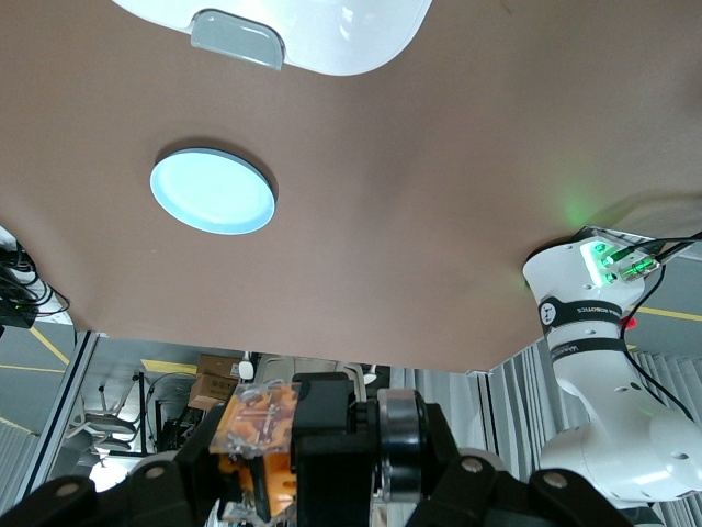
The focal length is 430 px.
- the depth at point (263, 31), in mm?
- Roughly 300 millimeters
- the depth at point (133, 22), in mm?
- Roughly 448 millimeters
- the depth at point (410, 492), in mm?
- Roughly 122 millimeters
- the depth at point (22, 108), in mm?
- Roughly 546 millimeters
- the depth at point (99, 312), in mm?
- Roughly 1074 millimeters
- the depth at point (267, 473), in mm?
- Roughly 120 millimeters
